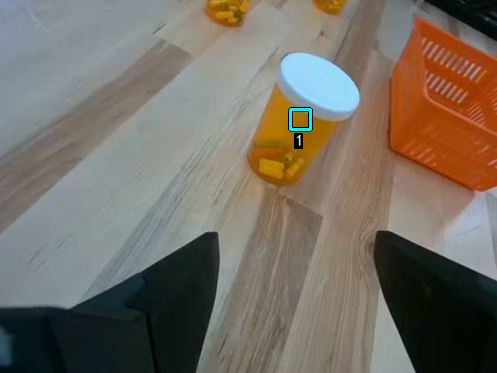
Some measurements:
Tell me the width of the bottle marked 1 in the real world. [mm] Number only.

39

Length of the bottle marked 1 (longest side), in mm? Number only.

76

